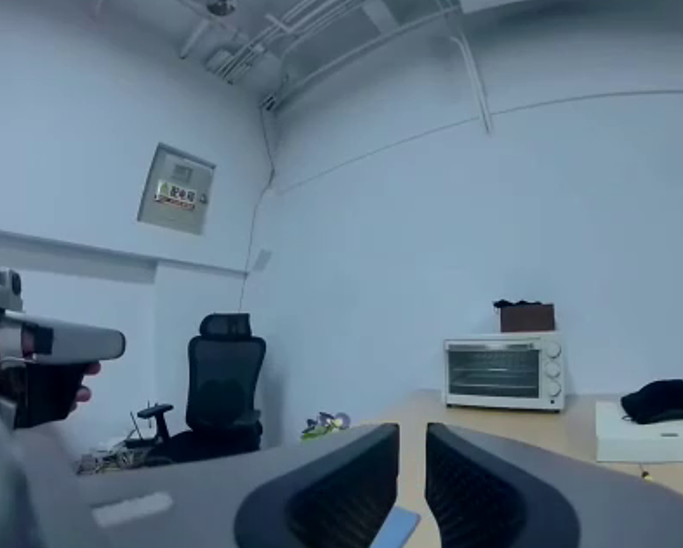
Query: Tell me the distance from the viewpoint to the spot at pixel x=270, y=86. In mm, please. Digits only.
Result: 2105
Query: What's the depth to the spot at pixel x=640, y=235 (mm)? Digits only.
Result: 593
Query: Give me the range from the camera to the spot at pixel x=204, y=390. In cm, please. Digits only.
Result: 147.2
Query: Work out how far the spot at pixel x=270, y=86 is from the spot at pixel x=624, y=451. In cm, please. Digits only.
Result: 294.5
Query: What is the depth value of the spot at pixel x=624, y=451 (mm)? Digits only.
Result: 247
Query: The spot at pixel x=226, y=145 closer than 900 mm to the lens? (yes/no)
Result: no
